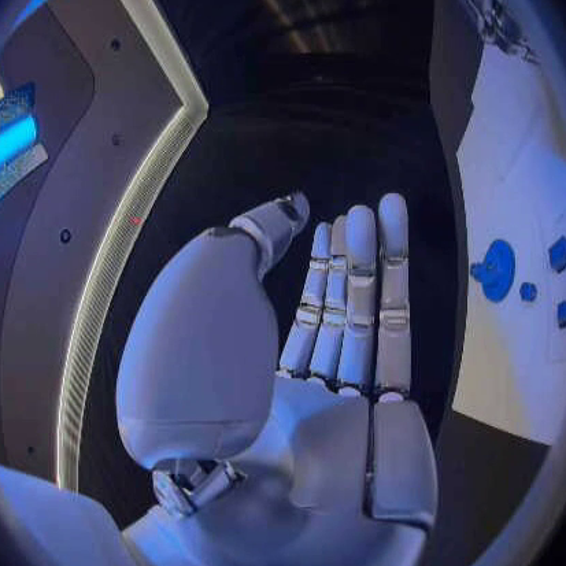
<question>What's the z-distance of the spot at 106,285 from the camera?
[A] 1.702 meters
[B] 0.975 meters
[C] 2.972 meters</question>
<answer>B</answer>
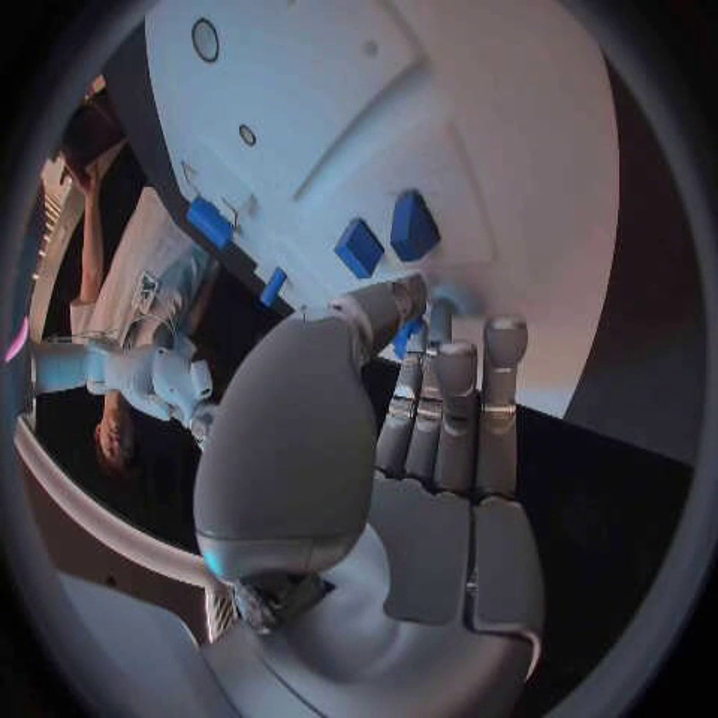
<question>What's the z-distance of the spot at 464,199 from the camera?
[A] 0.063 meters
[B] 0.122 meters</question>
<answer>A</answer>
